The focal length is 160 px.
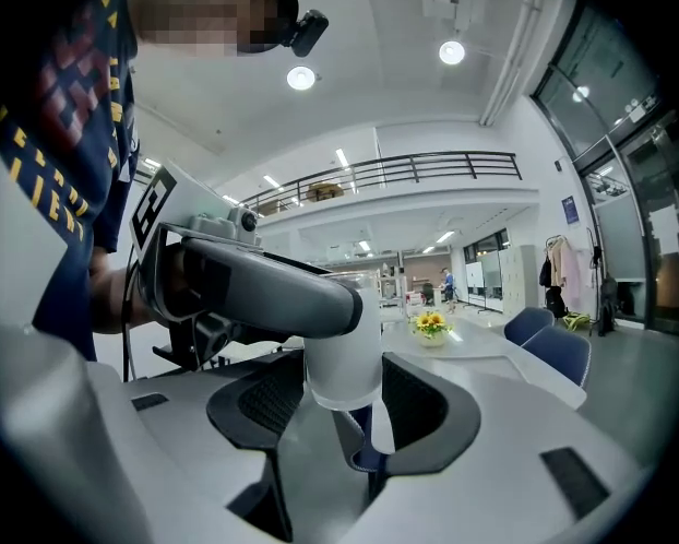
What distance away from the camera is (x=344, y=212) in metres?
3.131

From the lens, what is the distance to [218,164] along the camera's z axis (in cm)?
417.8

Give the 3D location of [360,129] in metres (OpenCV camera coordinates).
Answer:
(0.538, -3.609, 3.382)

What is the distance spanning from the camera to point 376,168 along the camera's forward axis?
3.212m

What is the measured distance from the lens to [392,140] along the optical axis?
3.240 meters

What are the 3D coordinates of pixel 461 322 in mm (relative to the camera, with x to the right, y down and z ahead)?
(897, 374, 1024)

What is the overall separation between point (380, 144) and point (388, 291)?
350.0cm

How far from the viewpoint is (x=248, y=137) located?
3.496 meters

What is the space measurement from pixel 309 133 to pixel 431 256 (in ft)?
22.067

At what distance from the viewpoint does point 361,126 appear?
3.298 metres

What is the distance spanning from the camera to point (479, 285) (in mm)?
4540

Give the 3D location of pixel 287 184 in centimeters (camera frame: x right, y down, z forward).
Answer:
(-130.2, -221.0, 374.9)

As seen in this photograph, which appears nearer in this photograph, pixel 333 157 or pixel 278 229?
pixel 278 229

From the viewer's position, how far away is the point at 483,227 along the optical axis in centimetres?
437.9

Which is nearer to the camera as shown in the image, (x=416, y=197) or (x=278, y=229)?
(x=416, y=197)

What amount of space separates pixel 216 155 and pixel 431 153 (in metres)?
6.139

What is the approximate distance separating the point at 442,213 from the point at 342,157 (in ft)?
12.642

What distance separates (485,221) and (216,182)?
9.236 meters

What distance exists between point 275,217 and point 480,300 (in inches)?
277.78

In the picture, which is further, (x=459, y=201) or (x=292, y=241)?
(x=292, y=241)

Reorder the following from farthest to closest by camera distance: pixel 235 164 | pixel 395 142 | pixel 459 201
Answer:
pixel 235 164 > pixel 395 142 > pixel 459 201

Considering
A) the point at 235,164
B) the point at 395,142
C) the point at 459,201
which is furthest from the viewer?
the point at 235,164

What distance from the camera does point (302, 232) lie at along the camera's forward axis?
11.914ft
